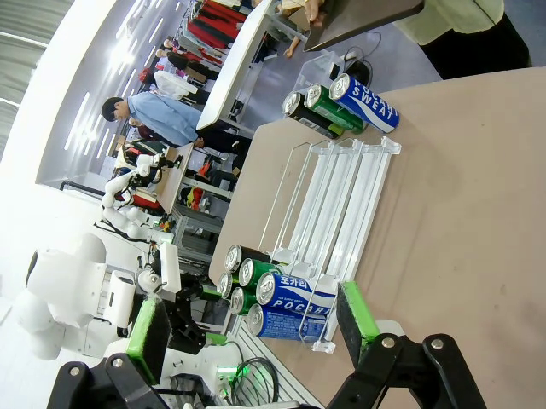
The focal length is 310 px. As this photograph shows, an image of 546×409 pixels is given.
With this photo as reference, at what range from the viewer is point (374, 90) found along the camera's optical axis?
2.004m

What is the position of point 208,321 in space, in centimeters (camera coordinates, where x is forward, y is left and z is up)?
(320.9, 71.3, -122.6)

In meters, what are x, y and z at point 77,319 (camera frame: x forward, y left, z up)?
(0.394, 0.307, -0.170)

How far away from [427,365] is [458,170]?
0.390 meters

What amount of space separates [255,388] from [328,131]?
0.791 m

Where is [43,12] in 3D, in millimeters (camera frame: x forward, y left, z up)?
(2644, 3092, 2668)

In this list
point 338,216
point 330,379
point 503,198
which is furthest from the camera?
point 338,216

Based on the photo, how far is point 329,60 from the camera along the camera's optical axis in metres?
2.343

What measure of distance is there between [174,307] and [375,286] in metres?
0.325

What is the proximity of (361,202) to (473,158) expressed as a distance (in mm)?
220

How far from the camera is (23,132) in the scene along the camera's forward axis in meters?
2.765

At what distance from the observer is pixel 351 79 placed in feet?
1.602

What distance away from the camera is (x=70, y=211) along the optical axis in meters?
3.054

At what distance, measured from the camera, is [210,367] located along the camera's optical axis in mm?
981

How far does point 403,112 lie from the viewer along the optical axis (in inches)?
20.48

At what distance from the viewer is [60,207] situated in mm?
2971

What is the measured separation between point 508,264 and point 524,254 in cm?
2.4

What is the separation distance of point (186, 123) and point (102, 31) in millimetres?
2270

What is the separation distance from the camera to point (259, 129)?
1115mm

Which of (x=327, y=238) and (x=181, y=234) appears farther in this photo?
(x=181, y=234)

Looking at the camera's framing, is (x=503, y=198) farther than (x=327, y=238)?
No

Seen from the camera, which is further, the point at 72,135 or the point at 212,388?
the point at 72,135

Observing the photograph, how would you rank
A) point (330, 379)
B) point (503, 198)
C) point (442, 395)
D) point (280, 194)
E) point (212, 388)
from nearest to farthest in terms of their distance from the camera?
point (442, 395) → point (503, 198) → point (330, 379) → point (280, 194) → point (212, 388)
